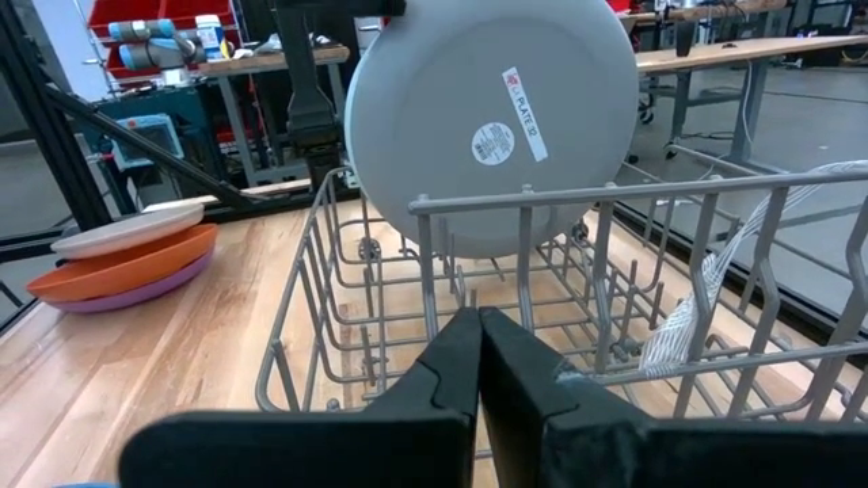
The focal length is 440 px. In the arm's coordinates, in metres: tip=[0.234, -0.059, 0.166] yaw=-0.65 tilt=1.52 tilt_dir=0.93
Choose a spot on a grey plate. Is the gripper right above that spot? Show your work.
Grey plate: pixel (491, 115)
Spot straight below the gripper: below the picture
Error right in the picture ≈ 0.029 m
Error up in the picture ≈ 0.223 m
Picture right, in the arm's axes = (cos(yaw), sin(yaw)) = (cos(-0.65), sin(-0.65)) = (0.796, -0.605)
Picture up, in the arm's axes = (-sin(yaw), cos(yaw)) = (0.605, 0.796)
Move = error right · picture right + error up · picture up = 0.029 · (0.796, -0.605) + 0.223 · (0.605, 0.796) = (0.158, 0.160) m
New position = tip + move = (0.234, -0.059) + (0.158, 0.160) = (0.392, 0.101) m
Length of the move = √(0.158² + 0.160²) = 0.225 m
Lined up (within 0.02 m)? 0.225 ≥ 0.02, so no
